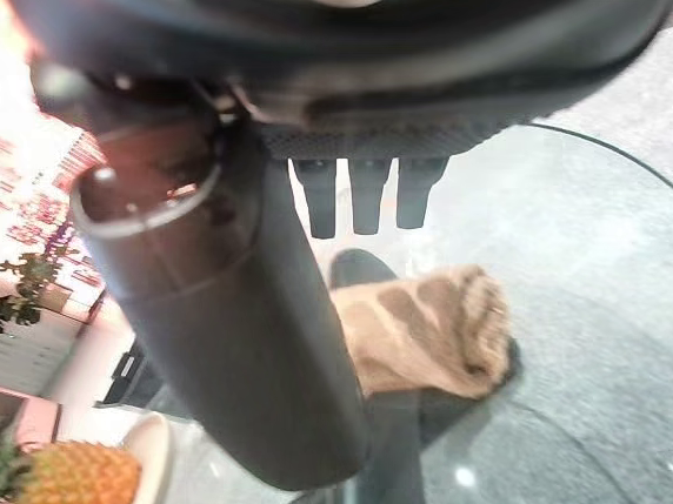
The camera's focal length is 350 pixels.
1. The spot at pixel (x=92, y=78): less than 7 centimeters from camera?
yes
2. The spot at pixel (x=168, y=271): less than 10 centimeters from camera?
yes
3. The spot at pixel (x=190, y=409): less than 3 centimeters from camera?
no
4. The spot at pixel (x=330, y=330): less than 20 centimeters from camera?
yes
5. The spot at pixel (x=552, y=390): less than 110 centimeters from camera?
yes
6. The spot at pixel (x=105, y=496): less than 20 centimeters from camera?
no
